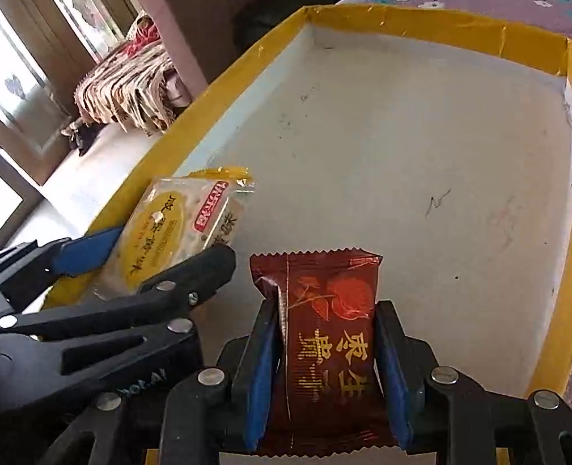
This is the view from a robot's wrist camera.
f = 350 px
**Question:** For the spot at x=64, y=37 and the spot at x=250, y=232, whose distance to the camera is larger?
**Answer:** The spot at x=64, y=37.

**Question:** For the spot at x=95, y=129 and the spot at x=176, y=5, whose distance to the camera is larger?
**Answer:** The spot at x=95, y=129.

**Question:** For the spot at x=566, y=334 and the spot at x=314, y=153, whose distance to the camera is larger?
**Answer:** The spot at x=314, y=153.

